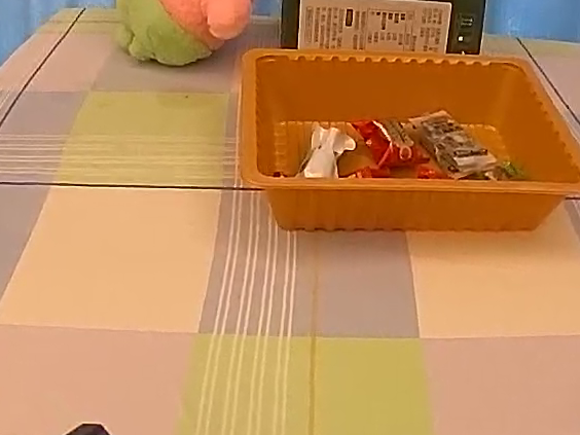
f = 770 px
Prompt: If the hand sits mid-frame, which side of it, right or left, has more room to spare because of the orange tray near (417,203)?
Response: Left.

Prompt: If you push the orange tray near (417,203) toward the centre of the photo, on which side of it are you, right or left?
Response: Right.

